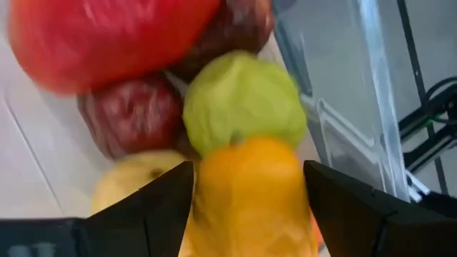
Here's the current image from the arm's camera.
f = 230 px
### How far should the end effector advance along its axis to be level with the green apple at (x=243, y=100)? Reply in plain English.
For the fingertips to be even with the green apple at (x=243, y=100), the arm must advance 0.5 in.

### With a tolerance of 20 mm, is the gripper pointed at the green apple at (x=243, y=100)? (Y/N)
N

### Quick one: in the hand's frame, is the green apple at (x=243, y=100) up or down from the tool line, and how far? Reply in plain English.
The up/down offset of the green apple at (x=243, y=100) from the tool axis, in gripper coordinates, is 1.2 in up.

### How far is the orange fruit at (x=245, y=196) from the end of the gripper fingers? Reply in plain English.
Right now, the orange fruit at (x=245, y=196) is 1.0 in from the gripper tips.

